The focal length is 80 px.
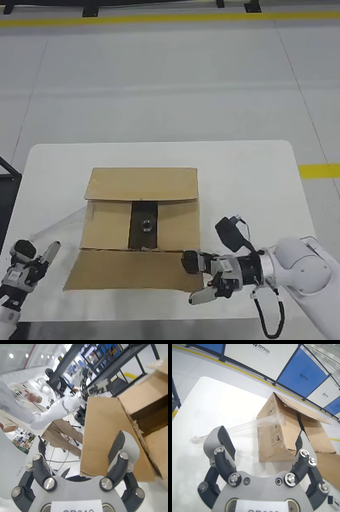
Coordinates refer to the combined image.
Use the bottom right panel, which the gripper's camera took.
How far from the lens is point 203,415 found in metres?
0.305

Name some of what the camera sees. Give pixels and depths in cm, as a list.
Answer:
- cardboard box (270,442): 24.7 cm

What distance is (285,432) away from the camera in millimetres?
212

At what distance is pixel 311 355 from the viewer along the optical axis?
162.7cm

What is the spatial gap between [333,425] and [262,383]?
11.508ft

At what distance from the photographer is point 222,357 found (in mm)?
1759

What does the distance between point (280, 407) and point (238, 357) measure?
223.5 cm

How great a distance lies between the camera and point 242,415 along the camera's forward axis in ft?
1.257

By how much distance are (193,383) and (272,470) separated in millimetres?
1518

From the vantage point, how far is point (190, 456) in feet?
0.744

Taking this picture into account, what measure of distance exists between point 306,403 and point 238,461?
332.3cm

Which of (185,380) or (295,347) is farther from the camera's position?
(295,347)

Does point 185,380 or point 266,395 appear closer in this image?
point 185,380

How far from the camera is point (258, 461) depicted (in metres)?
0.300

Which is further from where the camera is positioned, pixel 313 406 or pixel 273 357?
pixel 313 406

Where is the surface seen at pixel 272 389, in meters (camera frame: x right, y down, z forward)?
(0.457, -1.087, 2.091)

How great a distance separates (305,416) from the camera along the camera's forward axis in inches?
14.90

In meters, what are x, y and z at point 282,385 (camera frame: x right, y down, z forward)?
(0.851, -1.371, 2.321)
